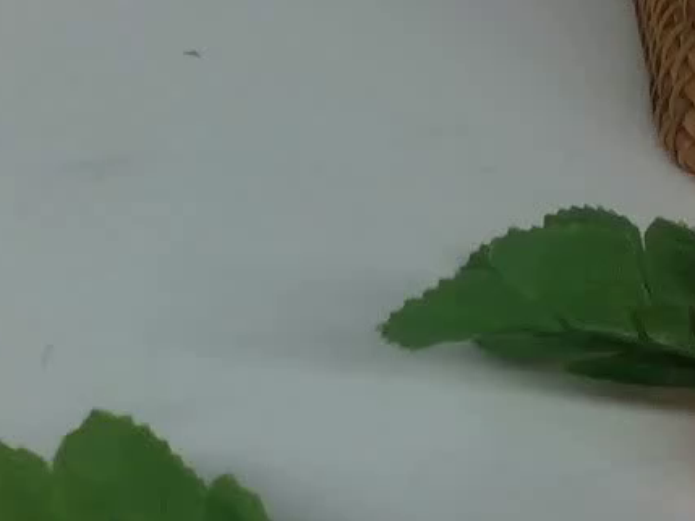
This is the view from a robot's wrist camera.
In the actual world, point column 422, row 277 is how far from point column 543, row 482? (Unit: millimetres)
About 59 millimetres.
What distance is there between point column 247, row 65 and point column 17, row 248? (Unit: millimetres)
About 85 millimetres.
Which of these two is further from the camera: point column 344, row 36, point column 422, row 277?
Point column 344, row 36.
I want the one farther from the camera, point column 543, row 482 or point column 17, row 248.
Point column 17, row 248.
Which is farther from the spot the photo was taken from, point column 247, row 65 or point column 674, row 471?
Point column 247, row 65.
Let me know the depth of point column 550, row 423. (Unit: millimetres)
About 283 millimetres.
